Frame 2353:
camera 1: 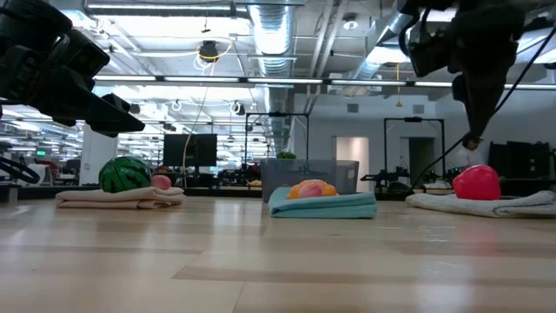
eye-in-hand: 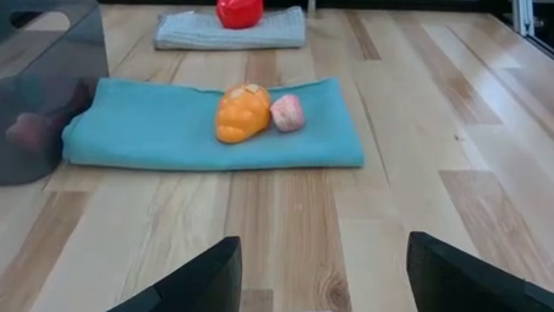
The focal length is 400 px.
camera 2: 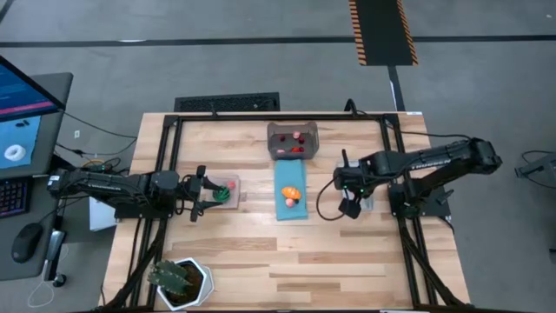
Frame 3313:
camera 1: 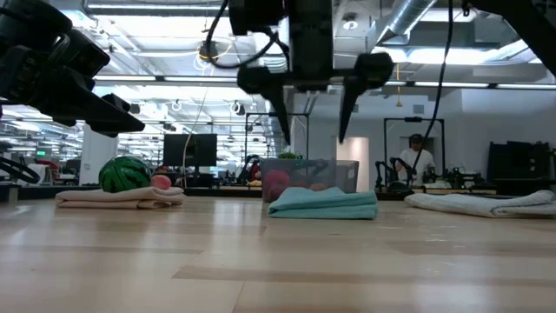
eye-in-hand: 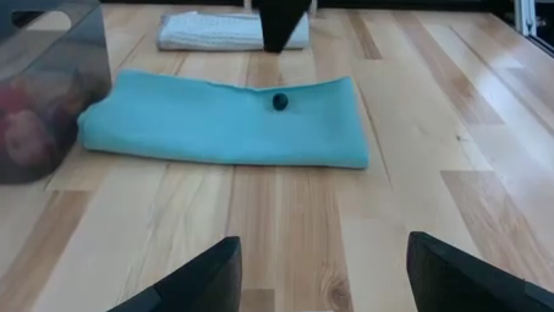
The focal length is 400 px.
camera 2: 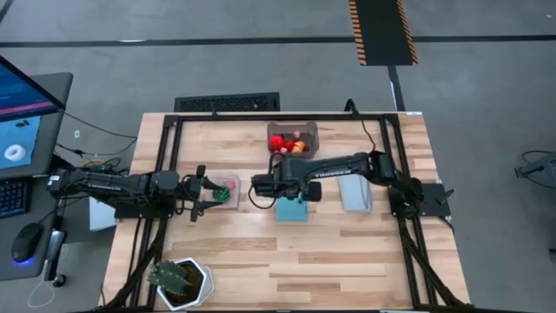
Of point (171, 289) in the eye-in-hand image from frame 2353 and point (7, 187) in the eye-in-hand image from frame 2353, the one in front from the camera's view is point (171, 289) in the eye-in-hand image from frame 2353.
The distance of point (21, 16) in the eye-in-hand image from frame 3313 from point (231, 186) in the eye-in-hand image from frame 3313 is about 11.6 in.
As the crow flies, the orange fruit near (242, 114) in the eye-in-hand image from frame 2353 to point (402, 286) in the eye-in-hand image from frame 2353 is 7.1 in.
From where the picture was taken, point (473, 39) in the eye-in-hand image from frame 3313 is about 22.9 in away.
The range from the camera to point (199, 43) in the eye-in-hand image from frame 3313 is 20.1 in.
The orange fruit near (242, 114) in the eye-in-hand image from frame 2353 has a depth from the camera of 12.8 in.
